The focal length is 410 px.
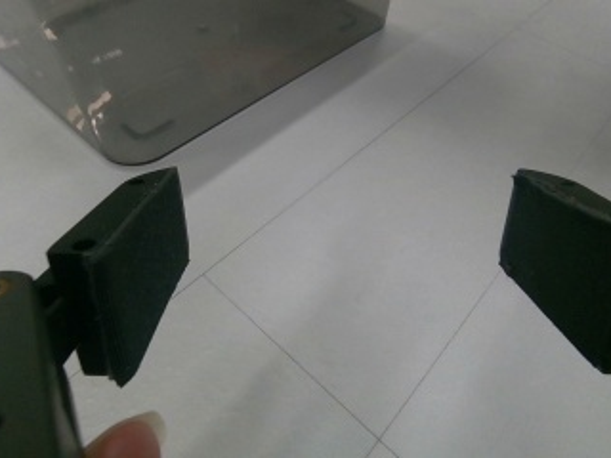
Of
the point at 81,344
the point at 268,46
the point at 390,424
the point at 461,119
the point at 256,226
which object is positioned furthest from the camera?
the point at 461,119

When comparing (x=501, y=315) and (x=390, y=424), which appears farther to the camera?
(x=501, y=315)

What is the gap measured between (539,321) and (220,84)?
0.185 metres

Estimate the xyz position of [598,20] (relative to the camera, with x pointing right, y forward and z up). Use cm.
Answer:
(24.1, 33.0, 17.2)

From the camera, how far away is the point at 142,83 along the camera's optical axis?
178mm

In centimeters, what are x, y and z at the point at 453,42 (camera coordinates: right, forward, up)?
(10.7, 29.4, 13.5)

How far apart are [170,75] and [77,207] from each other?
0.073 meters

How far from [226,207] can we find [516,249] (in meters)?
0.133

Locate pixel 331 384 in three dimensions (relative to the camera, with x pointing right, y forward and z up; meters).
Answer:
(0.009, 0.148, -0.056)

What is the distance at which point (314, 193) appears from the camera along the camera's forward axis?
0.203 metres

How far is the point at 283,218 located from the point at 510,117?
160mm

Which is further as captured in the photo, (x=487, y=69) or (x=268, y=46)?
(x=487, y=69)

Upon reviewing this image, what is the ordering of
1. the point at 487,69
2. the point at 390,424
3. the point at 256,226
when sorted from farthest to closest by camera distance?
the point at 487,69, the point at 256,226, the point at 390,424

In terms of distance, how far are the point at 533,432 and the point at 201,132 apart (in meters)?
0.199

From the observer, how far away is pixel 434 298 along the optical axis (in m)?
0.172

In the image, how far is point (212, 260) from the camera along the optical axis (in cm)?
17.7

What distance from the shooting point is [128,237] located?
0.255ft

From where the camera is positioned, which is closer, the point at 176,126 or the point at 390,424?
the point at 390,424

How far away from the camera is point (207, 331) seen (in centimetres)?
15.8

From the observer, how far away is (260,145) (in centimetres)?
22.1

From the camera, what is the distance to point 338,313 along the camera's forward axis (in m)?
0.165

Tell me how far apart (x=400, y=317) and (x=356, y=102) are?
0.456 ft

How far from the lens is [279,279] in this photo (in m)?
0.173
